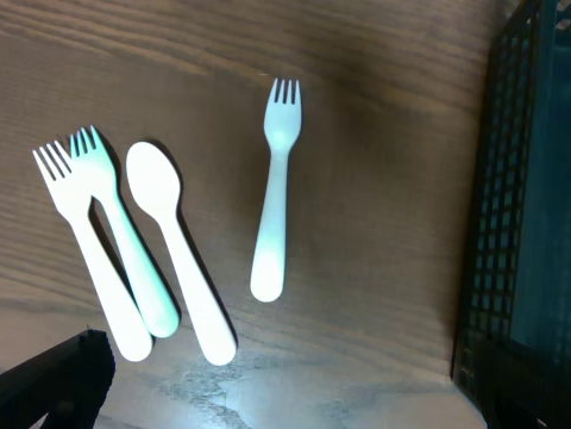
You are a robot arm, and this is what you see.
the black basket at (562, 296) horizontal side vs hand: right
fingertips → the white fork at (70, 197): 23.1 centimeters
the black basket at (562, 296) camera depth: 26.7 centimeters
